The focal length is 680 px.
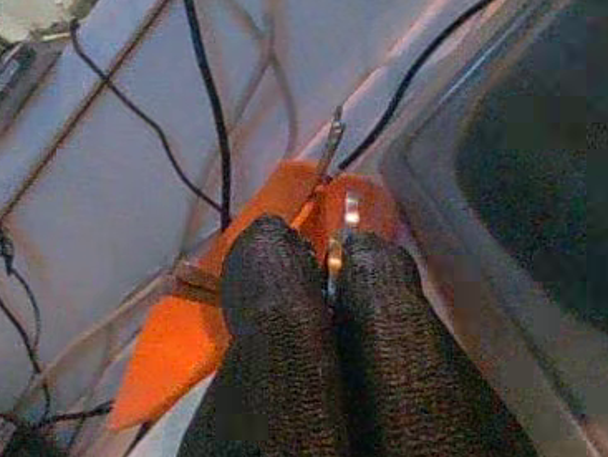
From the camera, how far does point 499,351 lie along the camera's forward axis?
0.228 meters

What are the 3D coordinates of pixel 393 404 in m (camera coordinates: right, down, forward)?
(0.009, 0.017, 0.065)

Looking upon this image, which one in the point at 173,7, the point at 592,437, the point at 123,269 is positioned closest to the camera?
the point at 592,437

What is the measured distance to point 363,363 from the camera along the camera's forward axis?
0.233 ft

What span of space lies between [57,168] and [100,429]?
232 mm

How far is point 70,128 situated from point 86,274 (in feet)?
0.405

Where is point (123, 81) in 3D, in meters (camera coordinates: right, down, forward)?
(-0.134, -0.108, 0.487)

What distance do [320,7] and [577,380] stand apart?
0.359 m

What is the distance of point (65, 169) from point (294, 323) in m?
0.482

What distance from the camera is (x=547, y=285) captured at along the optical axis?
0.248 metres

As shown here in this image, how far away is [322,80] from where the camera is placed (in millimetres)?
502

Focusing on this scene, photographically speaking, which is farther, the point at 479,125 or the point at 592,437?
the point at 479,125

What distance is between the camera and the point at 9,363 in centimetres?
58.1

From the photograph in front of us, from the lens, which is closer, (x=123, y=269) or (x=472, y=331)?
(x=472, y=331)

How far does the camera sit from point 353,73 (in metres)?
0.503

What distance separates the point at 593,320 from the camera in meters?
0.207

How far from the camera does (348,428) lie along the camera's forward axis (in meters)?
0.067
